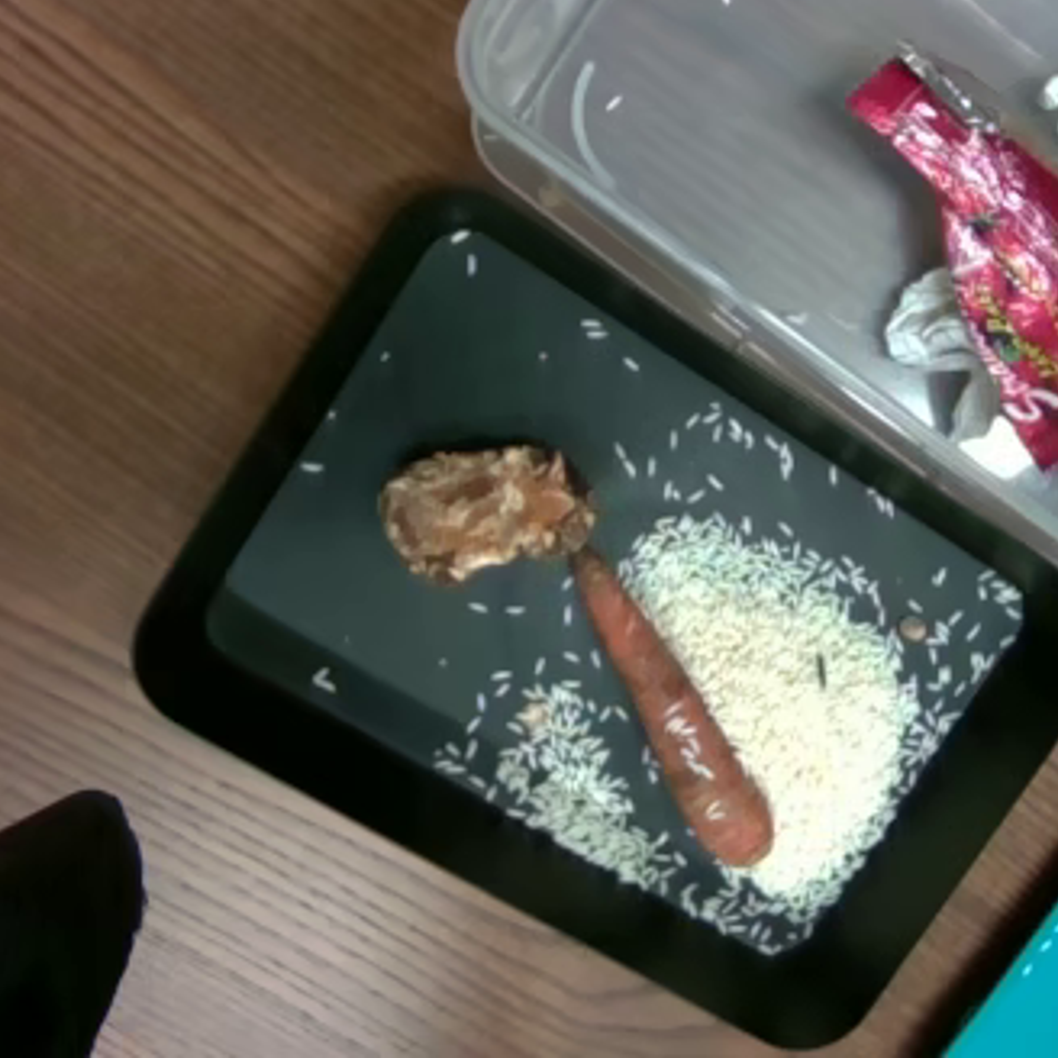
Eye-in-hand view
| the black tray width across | 274 millimetres |
